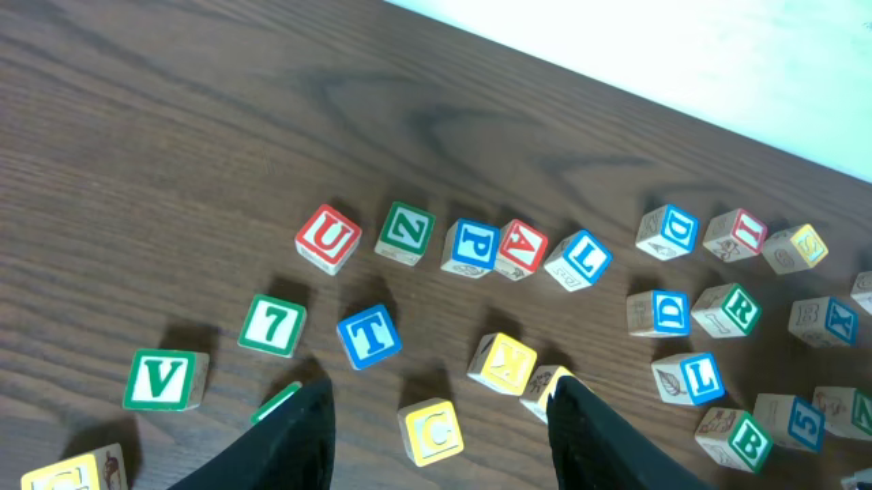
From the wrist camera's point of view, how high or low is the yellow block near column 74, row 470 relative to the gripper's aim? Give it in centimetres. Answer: 11.8 down
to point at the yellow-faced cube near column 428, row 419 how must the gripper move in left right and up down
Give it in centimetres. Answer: 0.6 left, 13.3 down
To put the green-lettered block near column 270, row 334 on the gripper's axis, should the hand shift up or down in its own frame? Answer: down
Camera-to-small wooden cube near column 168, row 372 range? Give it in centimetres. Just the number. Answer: 23.2
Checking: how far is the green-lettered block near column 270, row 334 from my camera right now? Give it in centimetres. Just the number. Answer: 24.9
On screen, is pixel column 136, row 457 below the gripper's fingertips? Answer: yes
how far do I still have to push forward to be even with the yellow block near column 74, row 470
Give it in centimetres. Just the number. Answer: 7.1
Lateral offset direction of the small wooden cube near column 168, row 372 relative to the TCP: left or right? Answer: left
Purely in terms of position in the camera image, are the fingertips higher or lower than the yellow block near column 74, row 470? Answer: higher
